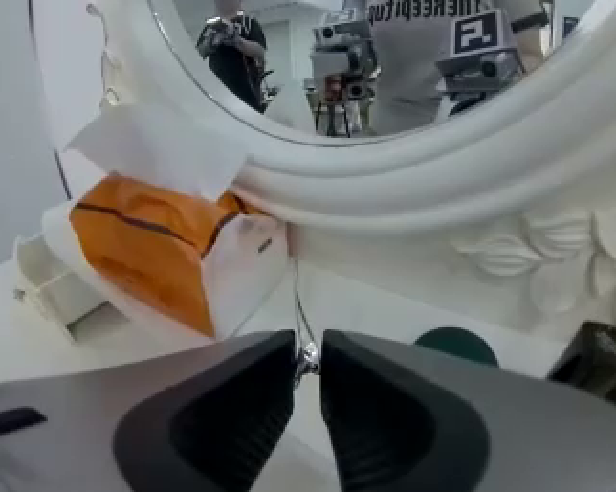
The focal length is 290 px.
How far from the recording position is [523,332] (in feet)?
0.549

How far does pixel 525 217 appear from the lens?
12.7 centimetres

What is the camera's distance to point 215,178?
0.605 feet

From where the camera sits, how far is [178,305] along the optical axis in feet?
0.572

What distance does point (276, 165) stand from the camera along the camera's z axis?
0.188m

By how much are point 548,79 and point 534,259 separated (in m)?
0.095

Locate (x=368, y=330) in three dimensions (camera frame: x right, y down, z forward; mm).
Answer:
(40, 58, 197)

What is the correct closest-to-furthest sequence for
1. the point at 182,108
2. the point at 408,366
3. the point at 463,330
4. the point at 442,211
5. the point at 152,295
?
the point at 408,366
the point at 442,211
the point at 463,330
the point at 152,295
the point at 182,108

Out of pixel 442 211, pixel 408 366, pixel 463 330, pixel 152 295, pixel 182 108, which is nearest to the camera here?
pixel 408 366

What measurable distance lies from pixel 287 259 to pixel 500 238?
154mm

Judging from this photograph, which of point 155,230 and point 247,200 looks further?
point 247,200

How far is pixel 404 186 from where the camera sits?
5.57 inches

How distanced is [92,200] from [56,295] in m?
0.148

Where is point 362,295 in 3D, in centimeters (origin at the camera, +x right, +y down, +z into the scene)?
(4.0, 3.7, 21.6)

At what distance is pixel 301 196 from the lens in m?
0.184

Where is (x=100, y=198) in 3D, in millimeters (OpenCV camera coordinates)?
(-160, -30, 194)

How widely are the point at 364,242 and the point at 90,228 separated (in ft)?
0.680

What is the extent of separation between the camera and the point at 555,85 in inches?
3.22

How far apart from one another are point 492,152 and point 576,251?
0.250ft

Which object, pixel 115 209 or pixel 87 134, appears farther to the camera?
pixel 115 209

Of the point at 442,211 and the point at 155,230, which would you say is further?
the point at 155,230

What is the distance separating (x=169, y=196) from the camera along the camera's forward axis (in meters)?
0.175
